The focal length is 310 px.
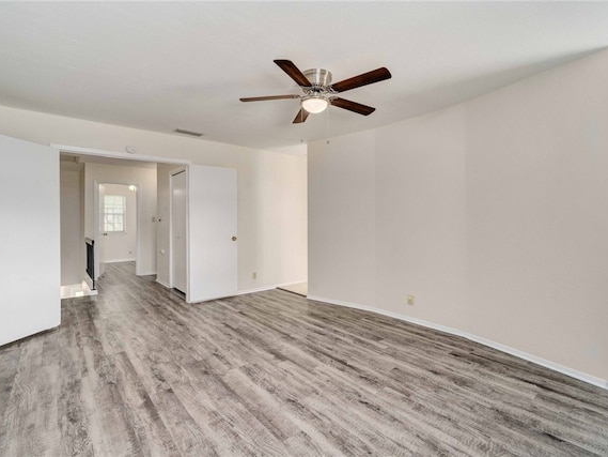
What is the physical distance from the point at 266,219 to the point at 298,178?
45.1 inches

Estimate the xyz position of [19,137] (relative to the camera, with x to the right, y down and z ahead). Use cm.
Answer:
(-325, -104, 333)

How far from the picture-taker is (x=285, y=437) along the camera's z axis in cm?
178

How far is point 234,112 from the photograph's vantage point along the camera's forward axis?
11.6 ft

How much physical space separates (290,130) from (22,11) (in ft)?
9.55

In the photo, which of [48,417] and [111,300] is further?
[111,300]

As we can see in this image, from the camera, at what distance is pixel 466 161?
11.0ft

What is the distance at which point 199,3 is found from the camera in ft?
5.76

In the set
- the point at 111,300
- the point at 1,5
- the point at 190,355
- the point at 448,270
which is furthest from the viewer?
the point at 111,300

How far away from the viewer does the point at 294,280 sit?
6.10 m

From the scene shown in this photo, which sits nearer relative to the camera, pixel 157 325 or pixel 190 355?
pixel 190 355

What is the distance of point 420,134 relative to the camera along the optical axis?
3742 mm

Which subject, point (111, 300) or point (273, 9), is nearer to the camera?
point (273, 9)

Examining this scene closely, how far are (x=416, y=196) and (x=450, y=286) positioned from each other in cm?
111

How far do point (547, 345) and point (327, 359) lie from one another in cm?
190

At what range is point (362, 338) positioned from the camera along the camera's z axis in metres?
3.32

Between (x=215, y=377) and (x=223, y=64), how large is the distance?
99.8 inches

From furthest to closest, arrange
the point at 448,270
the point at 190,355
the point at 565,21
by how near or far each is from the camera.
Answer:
the point at 448,270
the point at 190,355
the point at 565,21

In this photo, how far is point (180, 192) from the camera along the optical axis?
201 inches

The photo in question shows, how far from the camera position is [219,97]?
311 centimetres

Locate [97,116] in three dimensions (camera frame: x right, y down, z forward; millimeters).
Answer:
(-2487, -1349, 3555)

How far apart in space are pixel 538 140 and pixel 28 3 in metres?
3.87

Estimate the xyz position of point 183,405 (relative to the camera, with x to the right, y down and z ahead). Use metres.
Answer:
(-0.84, 1.22, 2.07)
